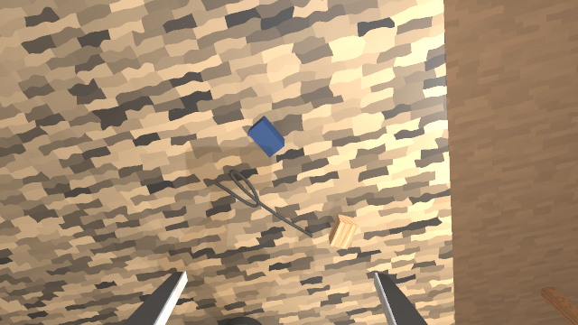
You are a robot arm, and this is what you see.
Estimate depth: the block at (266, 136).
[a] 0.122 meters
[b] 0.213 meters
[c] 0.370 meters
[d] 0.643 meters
c
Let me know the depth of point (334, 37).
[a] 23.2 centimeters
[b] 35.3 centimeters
b
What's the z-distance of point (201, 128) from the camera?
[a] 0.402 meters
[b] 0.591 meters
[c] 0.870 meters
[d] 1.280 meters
a
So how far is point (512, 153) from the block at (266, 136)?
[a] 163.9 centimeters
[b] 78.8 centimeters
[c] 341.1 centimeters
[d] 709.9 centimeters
a
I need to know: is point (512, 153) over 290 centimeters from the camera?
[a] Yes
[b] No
b
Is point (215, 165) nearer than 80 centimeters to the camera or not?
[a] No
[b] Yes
b
